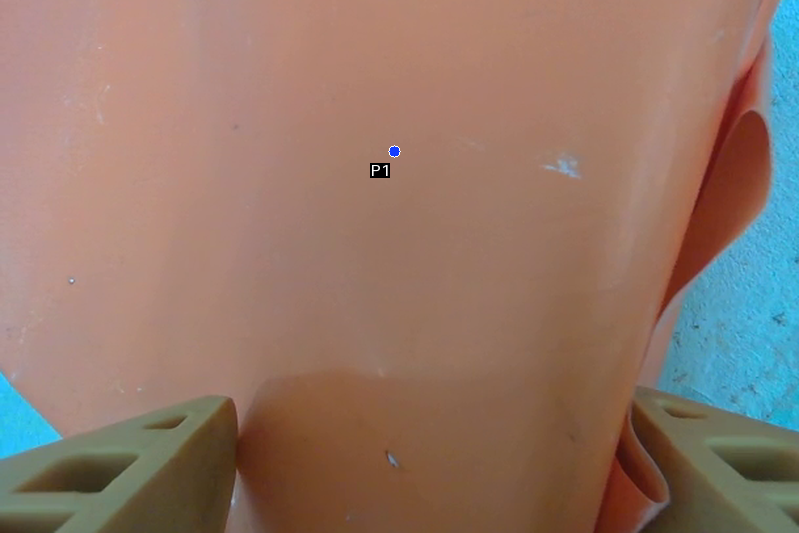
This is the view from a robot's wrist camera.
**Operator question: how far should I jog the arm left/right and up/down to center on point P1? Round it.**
To point right at point P1, I need to shift 0 cm to the left and 5 cm up.

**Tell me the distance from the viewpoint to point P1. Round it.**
Seen from the camera, point P1 lies at a depth of 8 cm.

